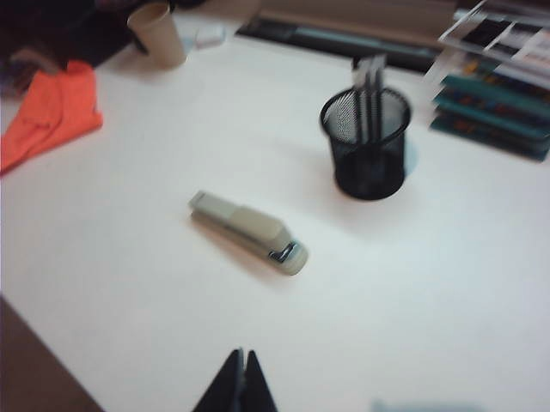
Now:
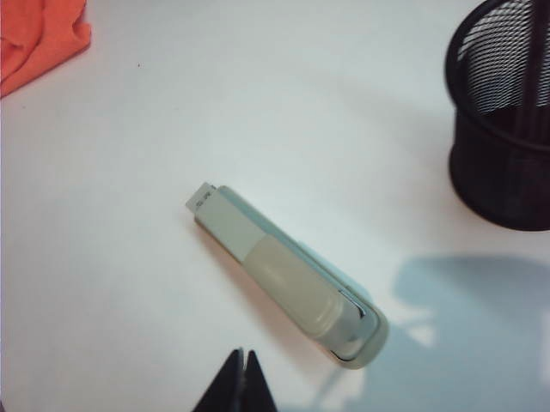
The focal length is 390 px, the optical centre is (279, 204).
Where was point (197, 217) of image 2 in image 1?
[196, 208]
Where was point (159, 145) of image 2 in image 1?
[161, 180]
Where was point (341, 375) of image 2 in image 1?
[285, 280]
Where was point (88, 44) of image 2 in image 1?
[100, 123]
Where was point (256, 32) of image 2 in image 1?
[223, 116]
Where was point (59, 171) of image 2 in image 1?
[84, 202]
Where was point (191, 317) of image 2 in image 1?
[192, 270]
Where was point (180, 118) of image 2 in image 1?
[175, 164]
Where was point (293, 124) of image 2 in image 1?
[249, 162]
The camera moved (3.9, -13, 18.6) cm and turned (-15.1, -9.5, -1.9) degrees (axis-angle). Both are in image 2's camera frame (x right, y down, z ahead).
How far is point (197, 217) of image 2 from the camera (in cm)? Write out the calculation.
Match in image 1: (196, 208)
Lens distortion: small
Corrected for the turn = (196, 208) rotated by (15.1, 9.5, 1.9) degrees = (262, 102)
Parallax in y = 102 − 217 = -115 px
Pixels from centre = 102 − 204 = -102 px
Depth = (focal length × move down − pixels from centre × move ahead) ÷ parallax = (390 × (-13) − (-102) × 18.6) ÷ (-115) = (-5070 − (-1897.2)) ÷ (-115) = -3172.8 ÷ (-115) = 27.6 cm
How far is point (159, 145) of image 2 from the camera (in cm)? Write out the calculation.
Match in image 1: (161, 180)
Lens distortion: small
Corrected for the turn = (161, 180) rotated by (15.1, 9.5, 1.9) degrees = (227, 72)
Parallax in y = 72 − 145 = -73 px
Pixels from centre = 72 − 204 = -132 px
Depth = (focal length × move down − pixels from centre × move ahead) ÷ parallax = (390 × (-13) − (-132) × 18.6) ÷ (-73) = (-5070 − (-2455.2)) ÷ (-73) = -2614.8 ÷ (-73) = 35.8 cm
